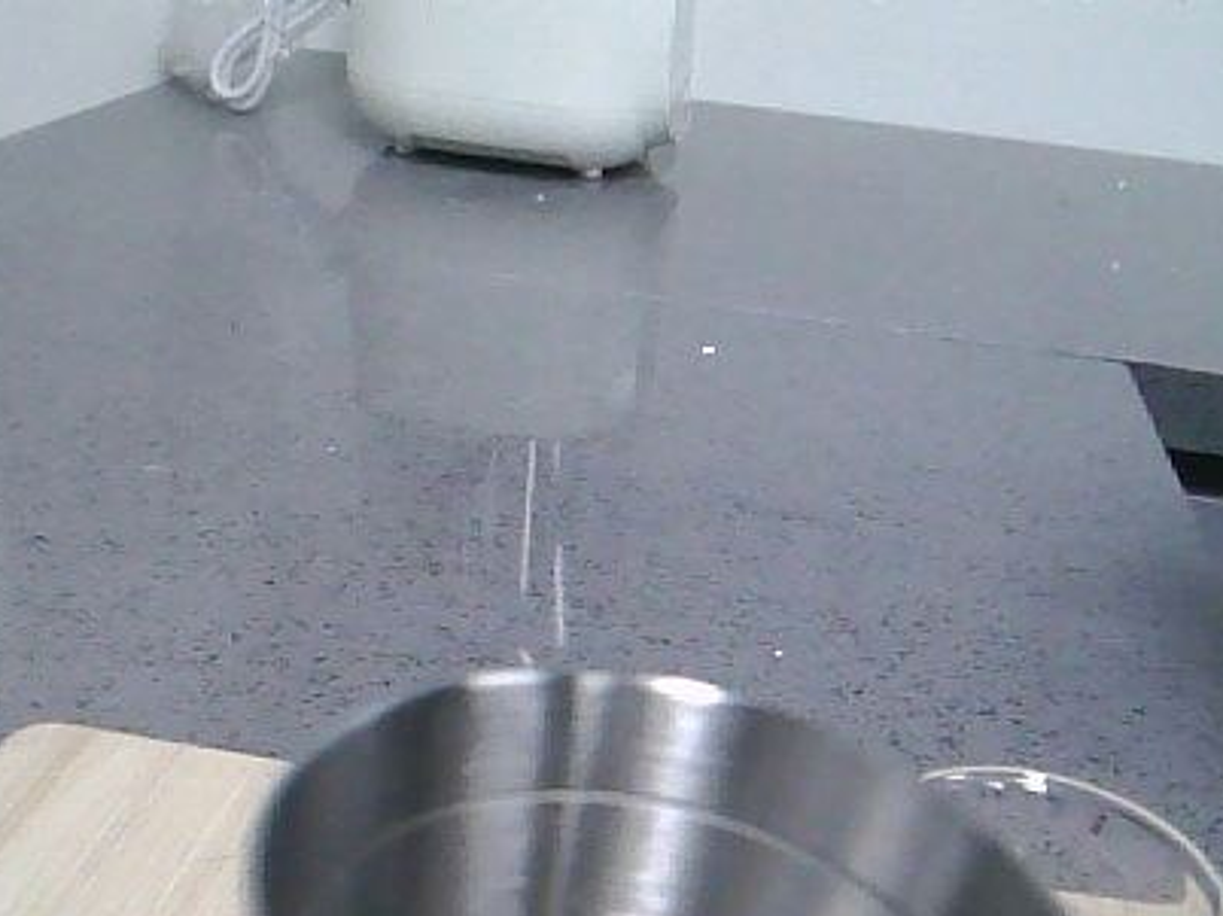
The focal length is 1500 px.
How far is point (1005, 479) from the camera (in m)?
0.562
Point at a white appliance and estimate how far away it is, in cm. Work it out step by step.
Location: (567, 83)
Endpoints: (354, 88), (686, 88)
Apparent size = 686 - 354 = 332 px
Real size: about 20.1 cm
Depth = focal length * real size / apparent size = 1500 * 20.1 / 332 = 90.8 cm
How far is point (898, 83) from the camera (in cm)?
116.5
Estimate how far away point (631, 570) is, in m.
0.464
